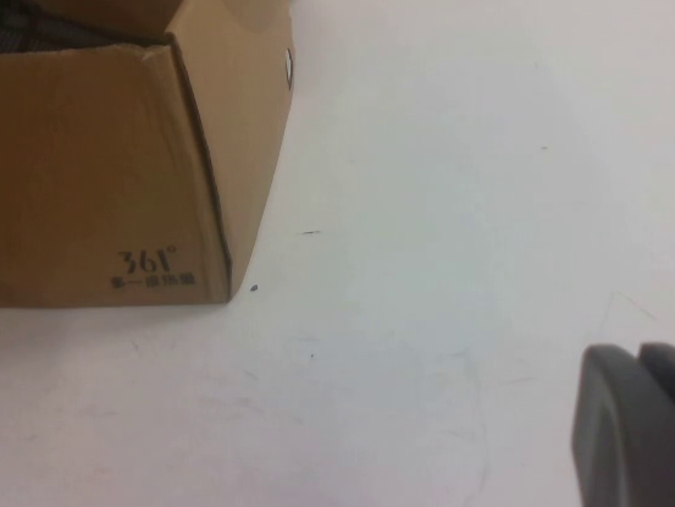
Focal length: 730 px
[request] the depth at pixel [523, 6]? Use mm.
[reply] It's about 563 mm away.
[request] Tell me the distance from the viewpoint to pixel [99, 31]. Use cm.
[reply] Around 42.8 cm.
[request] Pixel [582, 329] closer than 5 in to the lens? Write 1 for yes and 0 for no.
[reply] 0
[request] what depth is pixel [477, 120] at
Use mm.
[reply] It's 439 mm away.
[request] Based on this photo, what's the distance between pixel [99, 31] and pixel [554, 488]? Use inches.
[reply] Looks like 13.6 in.
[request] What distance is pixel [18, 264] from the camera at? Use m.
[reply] Roughly 0.324 m from the viewpoint.
